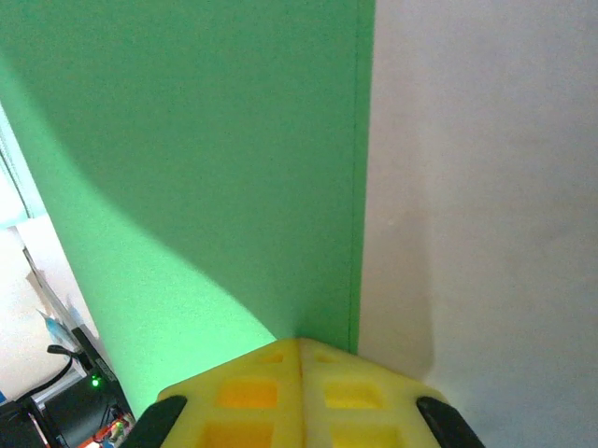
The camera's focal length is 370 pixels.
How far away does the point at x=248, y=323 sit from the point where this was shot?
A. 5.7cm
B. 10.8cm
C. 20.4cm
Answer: B
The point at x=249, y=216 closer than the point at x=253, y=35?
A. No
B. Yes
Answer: A
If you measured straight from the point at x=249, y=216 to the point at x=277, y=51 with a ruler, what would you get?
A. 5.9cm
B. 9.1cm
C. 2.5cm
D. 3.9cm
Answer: D
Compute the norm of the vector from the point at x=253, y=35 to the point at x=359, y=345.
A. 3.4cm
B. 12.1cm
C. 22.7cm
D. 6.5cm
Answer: D
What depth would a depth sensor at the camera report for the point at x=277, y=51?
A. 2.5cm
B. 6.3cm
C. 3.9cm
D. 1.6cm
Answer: B
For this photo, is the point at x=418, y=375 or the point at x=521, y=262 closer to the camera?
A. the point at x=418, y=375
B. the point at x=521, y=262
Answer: B
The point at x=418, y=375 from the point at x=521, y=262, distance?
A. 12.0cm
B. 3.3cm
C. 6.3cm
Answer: B
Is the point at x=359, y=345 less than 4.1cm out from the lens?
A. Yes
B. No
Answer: B
